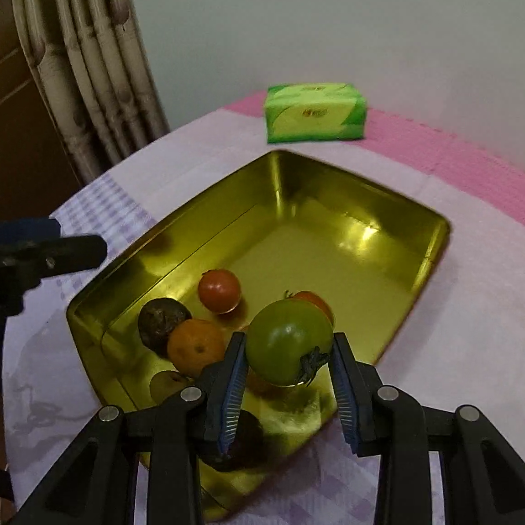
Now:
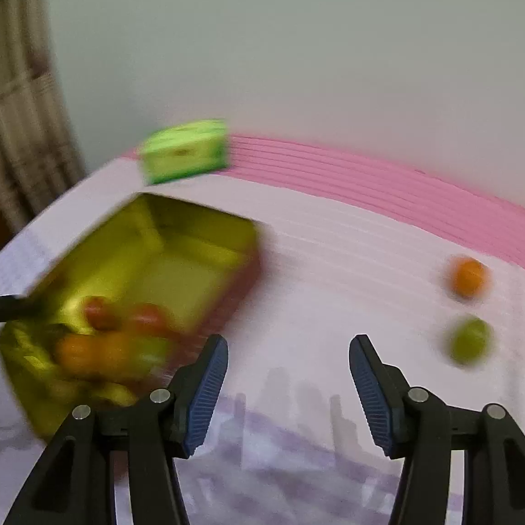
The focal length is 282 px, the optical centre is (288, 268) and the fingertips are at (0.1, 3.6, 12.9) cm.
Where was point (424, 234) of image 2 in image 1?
out of view
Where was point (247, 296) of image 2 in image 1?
[419, 295]
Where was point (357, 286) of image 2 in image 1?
[511, 300]
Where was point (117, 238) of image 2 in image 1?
[246, 197]
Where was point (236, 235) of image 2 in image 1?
[407, 222]
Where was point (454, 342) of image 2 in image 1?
out of view
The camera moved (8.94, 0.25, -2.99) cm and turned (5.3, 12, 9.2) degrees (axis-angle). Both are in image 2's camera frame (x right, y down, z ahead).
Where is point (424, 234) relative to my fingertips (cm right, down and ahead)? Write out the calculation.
Match in image 1: out of view, so can't triangulate
Depth: about 28.4 cm
Right of the camera: about 15.0 cm
Down from the camera: about -3.7 cm
Offset = (right, down, depth) - fingertips = (15.0, -3.7, 28.4) - (0.1, 3.6, 12.9) = (14.9, -7.3, 15.5) cm
Would the fingertips close on that exact spot? no
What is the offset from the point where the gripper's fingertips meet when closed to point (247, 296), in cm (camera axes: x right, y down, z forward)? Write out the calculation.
Match in image 1: (419, 295)
Lens distortion: too large to triangulate
Depth: about 22.6 cm
Right of the camera = (x - centre x) * depth / focal length = (247 - 288) * 22.6 / 282 = -3.3 cm
Down from the camera = (y - centre y) * depth / focal length = (296 - 268) * 22.6 / 282 = 2.2 cm
Offset = (right, down, depth) - fingertips = (-3.3, 2.2, 22.6) - (0.1, 3.6, 12.9) = (-3.4, -1.4, 9.7) cm
Would the fingertips close on that exact spot? no
